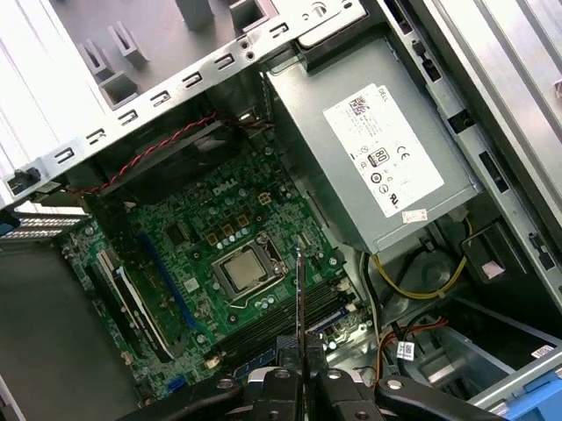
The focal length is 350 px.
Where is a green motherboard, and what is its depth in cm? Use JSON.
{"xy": [205, 254], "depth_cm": 35.7}
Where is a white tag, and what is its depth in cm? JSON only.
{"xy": [367, 122], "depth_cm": 21.8}
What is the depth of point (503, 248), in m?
0.215
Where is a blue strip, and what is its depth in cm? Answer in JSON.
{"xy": [143, 237], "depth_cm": 35.3}
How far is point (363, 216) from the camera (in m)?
0.216
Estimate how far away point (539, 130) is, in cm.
37.4
